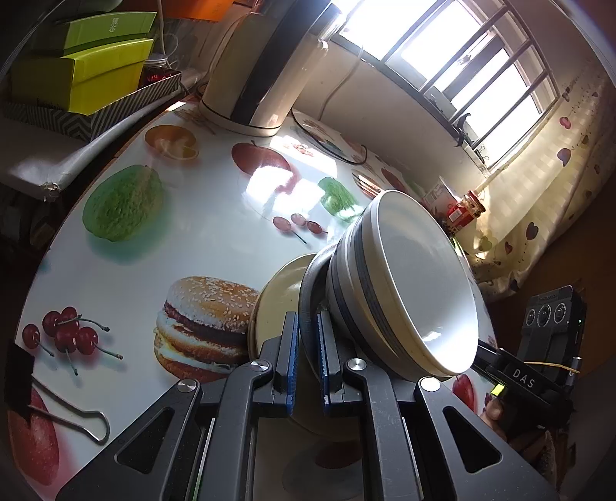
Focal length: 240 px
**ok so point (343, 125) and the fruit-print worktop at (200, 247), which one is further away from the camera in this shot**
point (343, 125)

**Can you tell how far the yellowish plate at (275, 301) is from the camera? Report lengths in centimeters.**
15.0 centimetres

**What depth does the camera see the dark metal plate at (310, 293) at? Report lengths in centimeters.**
12.6 centimetres

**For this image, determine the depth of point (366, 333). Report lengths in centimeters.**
9.4 centimetres

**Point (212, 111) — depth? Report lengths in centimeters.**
27.3 centimetres

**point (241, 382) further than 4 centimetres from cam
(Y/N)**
Y

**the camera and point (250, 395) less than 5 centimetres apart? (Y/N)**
N

